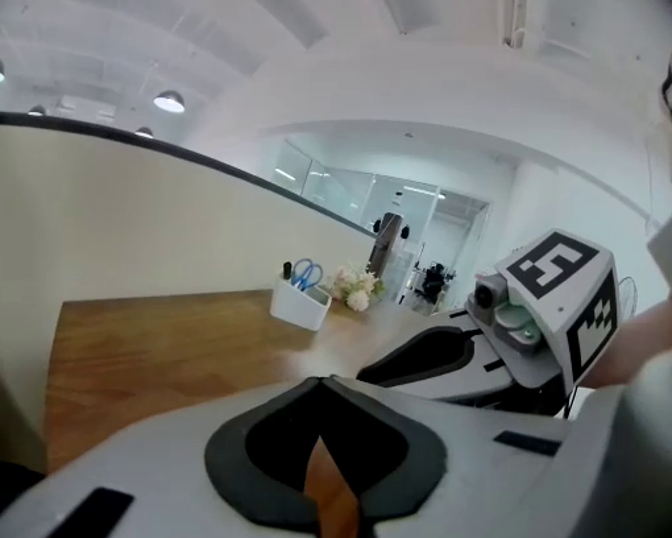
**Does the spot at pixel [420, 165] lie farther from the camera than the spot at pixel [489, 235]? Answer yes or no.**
Yes.

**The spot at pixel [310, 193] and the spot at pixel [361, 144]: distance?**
Roughly 1.45 m.

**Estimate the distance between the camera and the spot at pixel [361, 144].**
Roughly 3.63 m.

